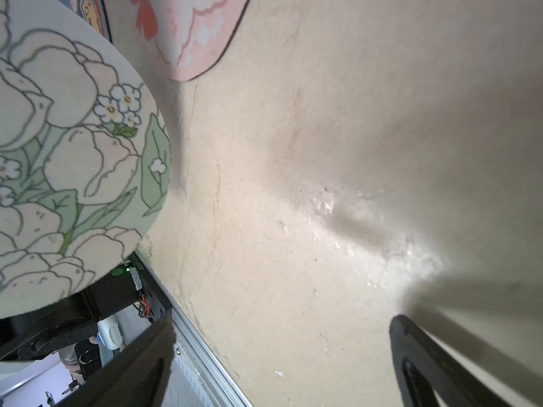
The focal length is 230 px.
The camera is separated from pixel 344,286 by 0.119 m.
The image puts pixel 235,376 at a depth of 0.242 m.
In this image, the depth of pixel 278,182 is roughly 0.132 m.
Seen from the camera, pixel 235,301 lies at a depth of 0.204 m.
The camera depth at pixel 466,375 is 0.062 m.
